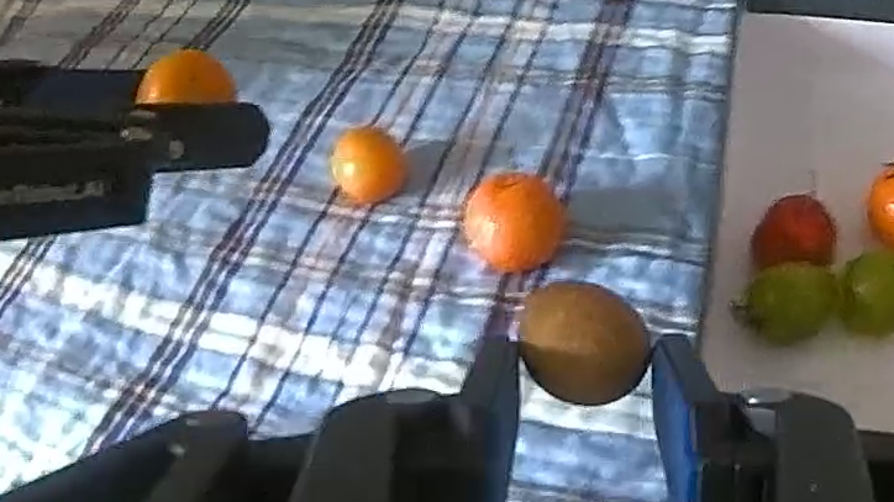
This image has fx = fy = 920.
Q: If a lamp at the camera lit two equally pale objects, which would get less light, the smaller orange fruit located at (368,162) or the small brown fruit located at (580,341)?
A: the smaller orange fruit
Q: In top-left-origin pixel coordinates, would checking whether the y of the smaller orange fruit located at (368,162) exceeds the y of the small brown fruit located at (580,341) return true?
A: no
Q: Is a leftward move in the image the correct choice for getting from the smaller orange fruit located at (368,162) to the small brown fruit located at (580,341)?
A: no
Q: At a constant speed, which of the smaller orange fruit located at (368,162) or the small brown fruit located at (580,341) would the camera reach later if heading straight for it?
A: the smaller orange fruit
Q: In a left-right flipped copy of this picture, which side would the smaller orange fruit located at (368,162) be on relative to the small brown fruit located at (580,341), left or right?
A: right
